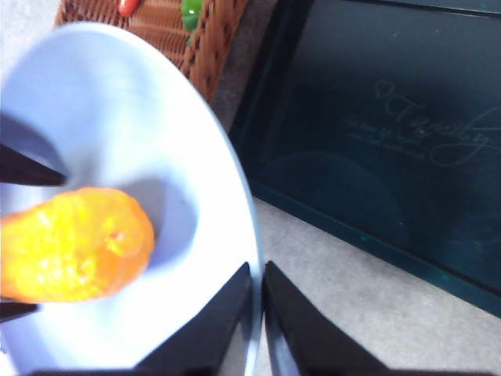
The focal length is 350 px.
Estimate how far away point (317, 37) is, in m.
0.258
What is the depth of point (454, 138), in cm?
20.4
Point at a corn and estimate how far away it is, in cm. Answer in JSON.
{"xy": [74, 247], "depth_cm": 13.6}
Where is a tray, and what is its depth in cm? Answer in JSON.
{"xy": [376, 141], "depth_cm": 22.8}
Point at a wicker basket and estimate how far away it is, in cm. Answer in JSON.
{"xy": [212, 40], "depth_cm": 25.1}
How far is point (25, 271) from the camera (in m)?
0.142
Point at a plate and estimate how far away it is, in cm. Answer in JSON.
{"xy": [118, 117], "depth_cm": 15.9}
